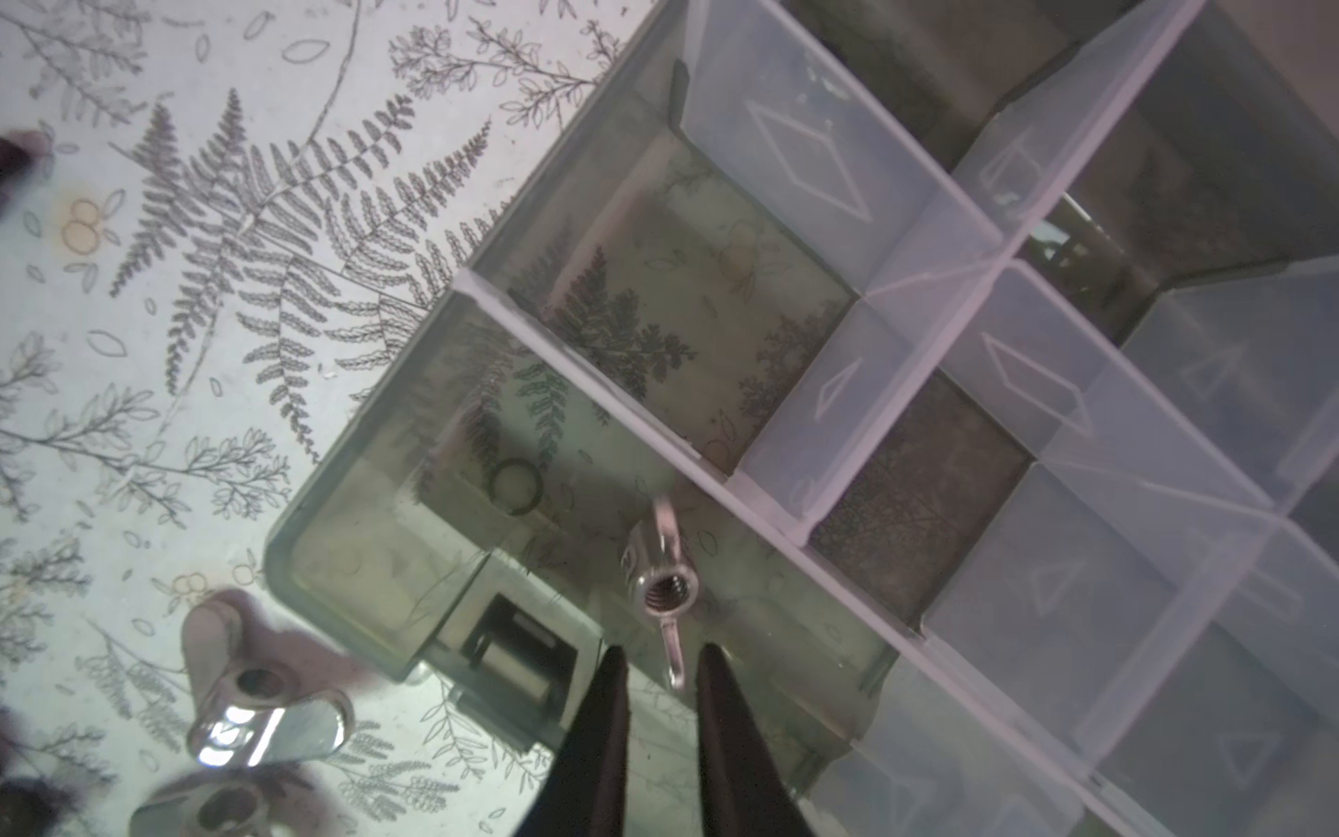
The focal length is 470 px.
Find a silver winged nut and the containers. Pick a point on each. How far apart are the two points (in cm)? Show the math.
Silver winged nut: pixel (661, 579), depth ≈ 12.2 cm
Containers: pixel (797, 166), depth ≈ 10.7 cm
Offset in the image plane ≈ 9.9 cm
Depth offset = 12.2 − 10.7 = 1.5 cm
Distance = √(offset in the image plane² + depth offset²) = √(9.9² + 1.5²) = 10.0 cm
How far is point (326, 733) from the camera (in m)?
0.13
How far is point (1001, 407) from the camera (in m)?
0.13
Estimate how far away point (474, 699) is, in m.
0.09
